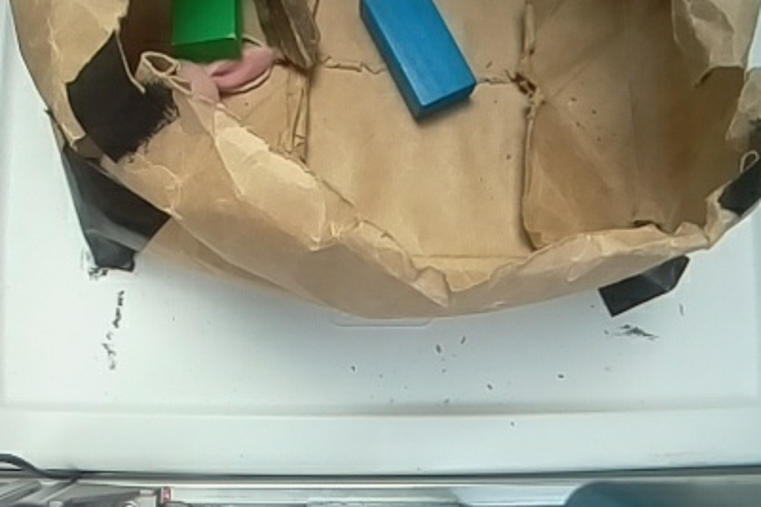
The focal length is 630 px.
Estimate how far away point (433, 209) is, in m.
0.288
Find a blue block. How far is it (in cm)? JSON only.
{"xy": [426, 61], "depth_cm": 27.8}
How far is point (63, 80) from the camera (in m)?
0.176
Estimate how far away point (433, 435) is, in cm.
28.0
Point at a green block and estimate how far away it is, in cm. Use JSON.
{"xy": [205, 29], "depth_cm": 27.1}
